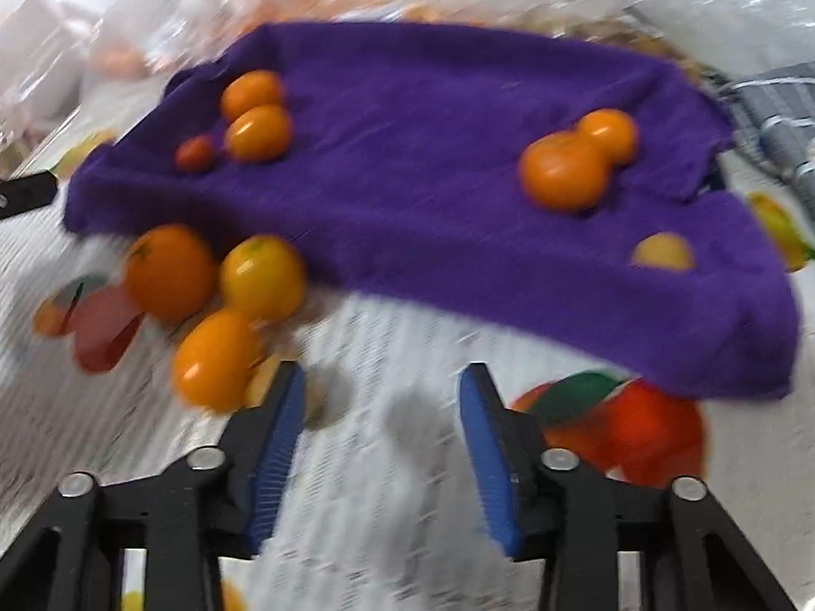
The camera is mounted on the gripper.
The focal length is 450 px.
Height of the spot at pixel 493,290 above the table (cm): 1.8
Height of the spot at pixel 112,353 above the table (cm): 0.0
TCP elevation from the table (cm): 2.7
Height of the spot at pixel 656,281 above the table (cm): 3.6
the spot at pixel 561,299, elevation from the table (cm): 2.1
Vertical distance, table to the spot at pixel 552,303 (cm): 1.8
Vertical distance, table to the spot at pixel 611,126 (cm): 2.9
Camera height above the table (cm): 14.8
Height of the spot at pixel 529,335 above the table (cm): 0.0
